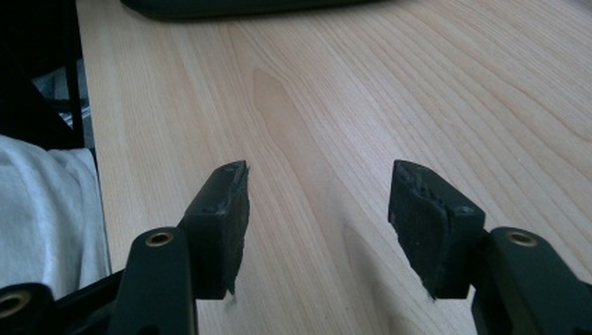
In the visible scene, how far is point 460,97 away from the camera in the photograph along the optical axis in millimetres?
176

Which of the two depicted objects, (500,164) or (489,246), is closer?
(489,246)

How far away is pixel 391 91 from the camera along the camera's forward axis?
0.613 feet

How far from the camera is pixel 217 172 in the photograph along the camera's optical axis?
92 millimetres

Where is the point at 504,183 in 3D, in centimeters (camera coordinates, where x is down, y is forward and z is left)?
(0.8, 15.1, -10.5)

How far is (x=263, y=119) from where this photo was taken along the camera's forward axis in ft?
0.640

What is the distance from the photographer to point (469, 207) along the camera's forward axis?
0.071 meters

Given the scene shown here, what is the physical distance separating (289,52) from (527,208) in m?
0.170

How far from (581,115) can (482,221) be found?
14.6 centimetres

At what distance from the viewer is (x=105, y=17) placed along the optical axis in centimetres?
28.2

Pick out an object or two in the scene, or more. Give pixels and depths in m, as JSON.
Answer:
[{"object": "table", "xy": [432, 105], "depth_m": 0.177}]

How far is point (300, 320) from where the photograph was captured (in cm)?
14.1

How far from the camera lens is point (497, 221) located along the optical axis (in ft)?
0.471

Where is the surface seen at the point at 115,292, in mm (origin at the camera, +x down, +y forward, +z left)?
(27, 66, 39)

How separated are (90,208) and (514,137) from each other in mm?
270

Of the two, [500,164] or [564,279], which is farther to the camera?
[500,164]

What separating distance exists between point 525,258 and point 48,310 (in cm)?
9.1

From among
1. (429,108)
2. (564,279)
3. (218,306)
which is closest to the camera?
(564,279)
